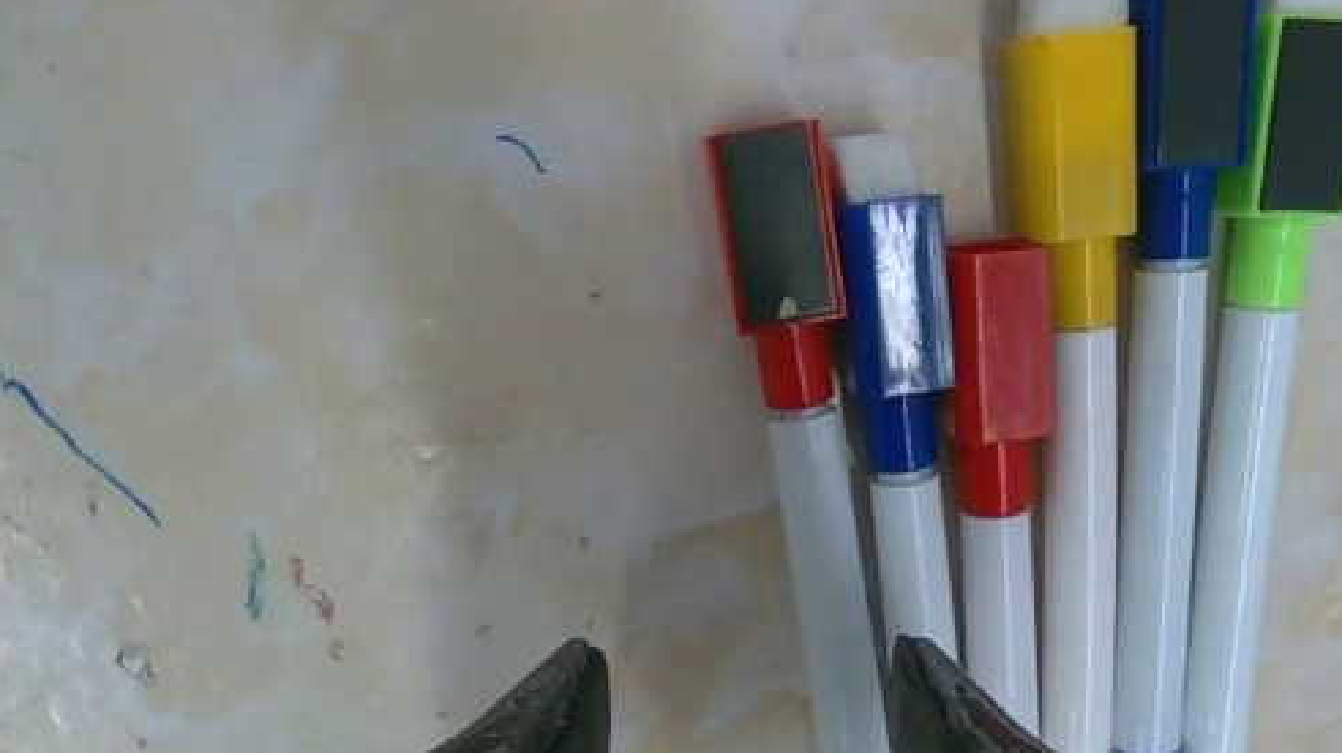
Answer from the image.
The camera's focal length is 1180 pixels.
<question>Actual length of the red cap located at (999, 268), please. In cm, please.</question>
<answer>3.4 cm</answer>
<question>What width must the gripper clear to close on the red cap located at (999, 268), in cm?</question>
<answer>1.2 cm</answer>
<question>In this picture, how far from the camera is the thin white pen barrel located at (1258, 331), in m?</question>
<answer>0.148 m</answer>
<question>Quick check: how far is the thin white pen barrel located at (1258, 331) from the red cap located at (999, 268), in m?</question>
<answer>0.036 m</answer>
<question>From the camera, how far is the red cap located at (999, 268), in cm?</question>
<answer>13.9 cm</answer>
